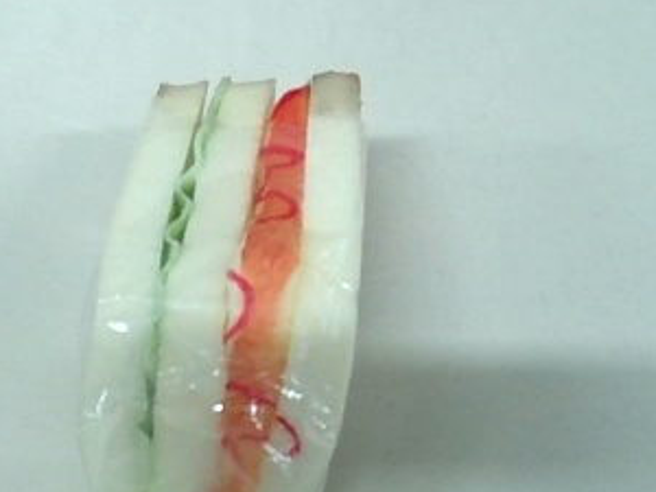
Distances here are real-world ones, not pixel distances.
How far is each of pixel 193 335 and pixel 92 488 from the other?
1.13 inches

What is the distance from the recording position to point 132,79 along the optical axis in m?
0.233

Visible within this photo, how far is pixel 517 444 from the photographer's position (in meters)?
0.246

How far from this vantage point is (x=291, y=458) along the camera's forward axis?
12.9 cm

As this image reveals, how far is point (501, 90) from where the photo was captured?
0.242 meters

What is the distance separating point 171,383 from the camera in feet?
0.416

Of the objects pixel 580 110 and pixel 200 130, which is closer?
pixel 200 130

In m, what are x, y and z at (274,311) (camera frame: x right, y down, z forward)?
(-0.009, 0.010, 0.131)

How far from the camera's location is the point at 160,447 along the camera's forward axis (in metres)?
0.126

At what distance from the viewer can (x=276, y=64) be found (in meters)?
0.236

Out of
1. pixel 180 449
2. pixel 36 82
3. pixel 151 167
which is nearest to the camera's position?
pixel 180 449

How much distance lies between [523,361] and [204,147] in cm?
13.1

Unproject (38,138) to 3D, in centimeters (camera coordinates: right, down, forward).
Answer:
(-8.0, -3.0, 23.2)

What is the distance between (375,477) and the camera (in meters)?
0.243

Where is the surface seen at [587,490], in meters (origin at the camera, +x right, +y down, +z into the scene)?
(0.075, 0.072, 0.248)

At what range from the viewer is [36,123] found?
0.231 metres

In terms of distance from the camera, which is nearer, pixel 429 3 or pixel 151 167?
pixel 151 167

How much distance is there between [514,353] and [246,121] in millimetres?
123

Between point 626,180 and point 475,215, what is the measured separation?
0.043 metres

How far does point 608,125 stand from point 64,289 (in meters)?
0.159

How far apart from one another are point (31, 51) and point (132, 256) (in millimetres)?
120

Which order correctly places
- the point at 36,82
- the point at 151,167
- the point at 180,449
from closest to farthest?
the point at 180,449 < the point at 151,167 < the point at 36,82
